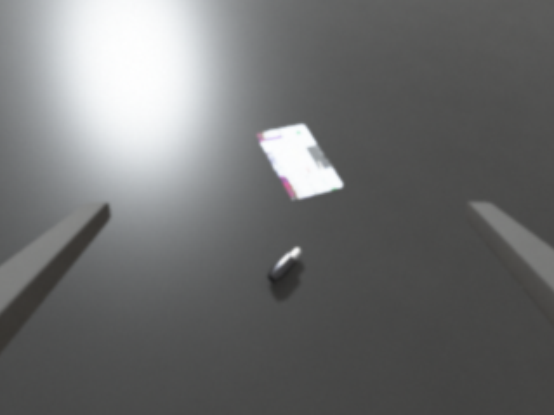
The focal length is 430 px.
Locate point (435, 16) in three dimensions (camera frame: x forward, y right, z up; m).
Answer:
(0.646, 0.248, 0.299)

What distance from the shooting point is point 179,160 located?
0.391 metres

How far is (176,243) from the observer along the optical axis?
1.121 ft

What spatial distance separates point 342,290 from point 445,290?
0.088m

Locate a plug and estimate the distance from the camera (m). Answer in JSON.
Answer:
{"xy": [283, 266], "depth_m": 0.333}

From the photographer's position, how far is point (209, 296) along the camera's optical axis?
1.055 ft

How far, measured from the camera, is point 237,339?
307 millimetres

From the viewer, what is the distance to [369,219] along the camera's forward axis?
0.387 metres

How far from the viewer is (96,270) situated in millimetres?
319

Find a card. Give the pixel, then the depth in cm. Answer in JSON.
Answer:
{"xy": [299, 162], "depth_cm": 41.3}

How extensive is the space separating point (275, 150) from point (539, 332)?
271 mm

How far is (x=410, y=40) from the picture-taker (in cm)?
58.8

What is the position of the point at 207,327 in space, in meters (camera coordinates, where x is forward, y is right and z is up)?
(0.308, -0.048, -0.082)

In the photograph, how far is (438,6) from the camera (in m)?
0.670
